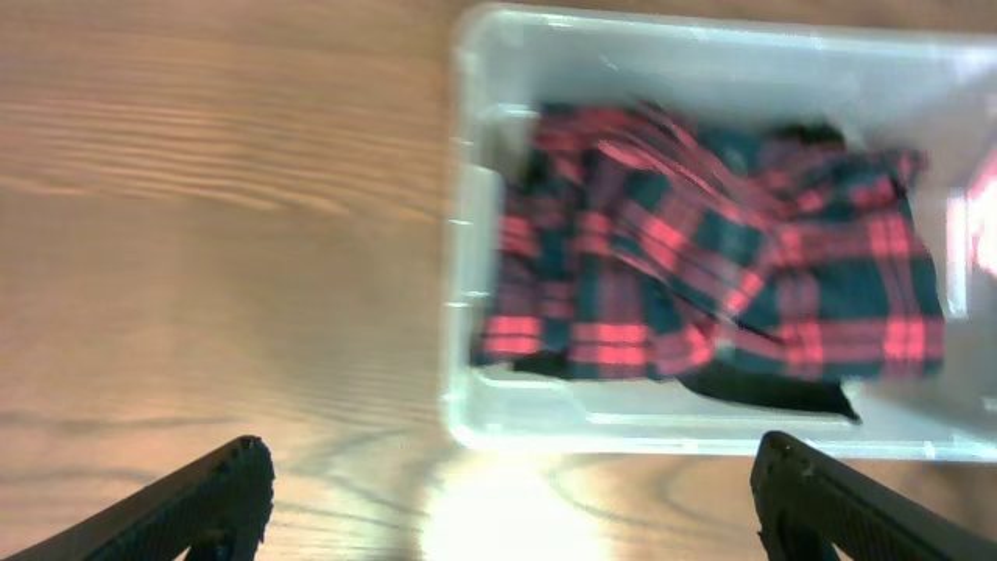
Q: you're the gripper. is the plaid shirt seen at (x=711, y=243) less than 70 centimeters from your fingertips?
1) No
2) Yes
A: 2
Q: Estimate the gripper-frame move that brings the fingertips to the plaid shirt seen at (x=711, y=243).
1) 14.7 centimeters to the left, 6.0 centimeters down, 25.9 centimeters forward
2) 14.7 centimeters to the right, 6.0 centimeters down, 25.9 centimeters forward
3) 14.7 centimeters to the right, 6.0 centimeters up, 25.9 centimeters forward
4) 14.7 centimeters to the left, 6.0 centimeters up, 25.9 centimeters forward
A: 2
